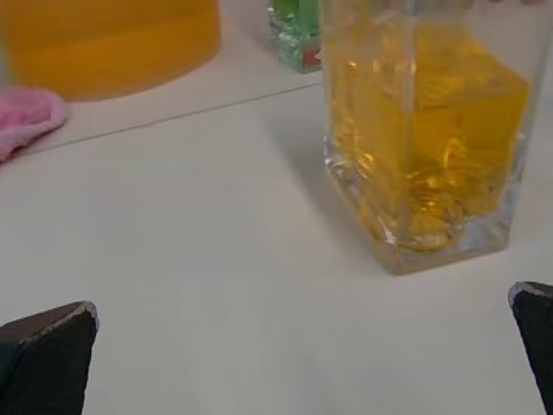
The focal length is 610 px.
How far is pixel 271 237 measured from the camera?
271 mm

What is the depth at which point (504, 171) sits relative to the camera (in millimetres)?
233

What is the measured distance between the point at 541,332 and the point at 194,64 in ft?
1.188

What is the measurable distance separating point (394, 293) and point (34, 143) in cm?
24.1

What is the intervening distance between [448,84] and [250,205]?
11.6 centimetres

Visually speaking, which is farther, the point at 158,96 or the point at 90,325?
the point at 158,96

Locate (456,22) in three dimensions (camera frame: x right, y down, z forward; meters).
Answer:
(0.056, -0.058, 0.198)

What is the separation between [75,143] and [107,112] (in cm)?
3.7

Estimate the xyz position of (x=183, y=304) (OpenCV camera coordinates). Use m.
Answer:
(-0.037, 0.038, 0.239)

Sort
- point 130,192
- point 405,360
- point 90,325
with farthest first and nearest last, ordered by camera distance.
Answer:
1. point 130,192
2. point 405,360
3. point 90,325

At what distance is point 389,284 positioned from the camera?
0.794 ft

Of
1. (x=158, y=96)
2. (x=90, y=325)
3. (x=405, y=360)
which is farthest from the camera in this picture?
(x=158, y=96)

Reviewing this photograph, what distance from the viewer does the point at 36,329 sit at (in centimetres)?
7.9

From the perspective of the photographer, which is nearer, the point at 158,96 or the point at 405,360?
the point at 405,360

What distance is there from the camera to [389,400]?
0.644 ft

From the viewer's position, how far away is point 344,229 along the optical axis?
27.2 centimetres

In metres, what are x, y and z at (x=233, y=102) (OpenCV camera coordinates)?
(-0.027, -0.063, 0.380)

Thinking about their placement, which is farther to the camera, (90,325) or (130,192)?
(130,192)

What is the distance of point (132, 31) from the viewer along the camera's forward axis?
386mm

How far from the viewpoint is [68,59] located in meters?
0.387

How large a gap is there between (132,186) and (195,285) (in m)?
0.091

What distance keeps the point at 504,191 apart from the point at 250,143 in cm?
14.7

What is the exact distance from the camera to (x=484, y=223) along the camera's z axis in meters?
0.245
